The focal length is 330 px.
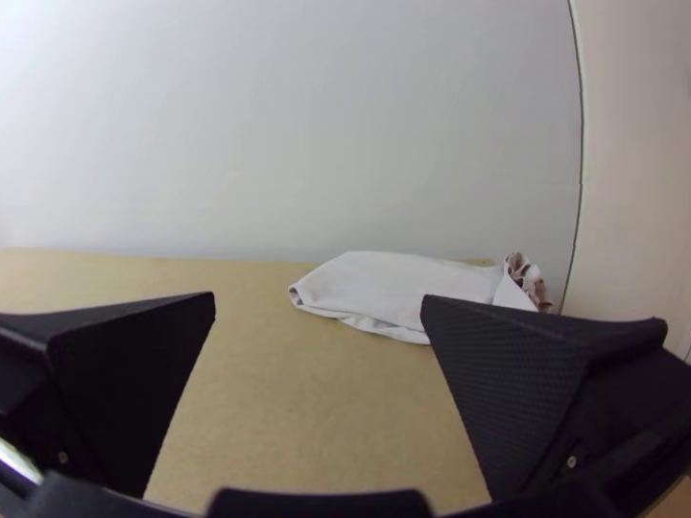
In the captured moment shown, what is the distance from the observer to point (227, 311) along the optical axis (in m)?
0.399

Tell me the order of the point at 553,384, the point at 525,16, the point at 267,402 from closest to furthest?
the point at 553,384 < the point at 267,402 < the point at 525,16

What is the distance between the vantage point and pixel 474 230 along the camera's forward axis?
60.7 cm

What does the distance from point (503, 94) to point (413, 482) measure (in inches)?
24.45

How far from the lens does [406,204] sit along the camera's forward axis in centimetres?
58.3

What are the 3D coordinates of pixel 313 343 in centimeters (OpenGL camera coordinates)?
(-3.3, -9.1, -34.3)

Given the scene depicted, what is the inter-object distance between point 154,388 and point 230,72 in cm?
57.5

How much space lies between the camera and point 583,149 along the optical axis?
0.559 meters

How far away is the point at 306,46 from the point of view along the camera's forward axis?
18.87 inches

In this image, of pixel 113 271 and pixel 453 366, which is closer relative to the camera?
pixel 453 366

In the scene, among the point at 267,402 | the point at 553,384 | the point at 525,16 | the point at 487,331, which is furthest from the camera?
the point at 525,16

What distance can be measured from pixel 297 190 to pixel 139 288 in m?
0.317

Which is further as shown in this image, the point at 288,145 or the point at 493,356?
the point at 288,145

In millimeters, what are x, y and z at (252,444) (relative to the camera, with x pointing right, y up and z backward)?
(-65, -141, -212)

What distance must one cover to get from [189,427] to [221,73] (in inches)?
21.54

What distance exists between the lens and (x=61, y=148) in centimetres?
50.0

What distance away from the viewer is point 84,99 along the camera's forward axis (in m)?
0.470

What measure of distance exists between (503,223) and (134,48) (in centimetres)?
81.9

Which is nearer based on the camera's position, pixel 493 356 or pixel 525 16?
pixel 493 356

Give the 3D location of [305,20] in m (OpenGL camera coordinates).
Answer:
(-0.063, 0.413, -0.461)

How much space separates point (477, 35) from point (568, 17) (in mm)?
275

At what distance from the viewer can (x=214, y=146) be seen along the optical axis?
532 mm

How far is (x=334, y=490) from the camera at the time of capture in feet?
0.584
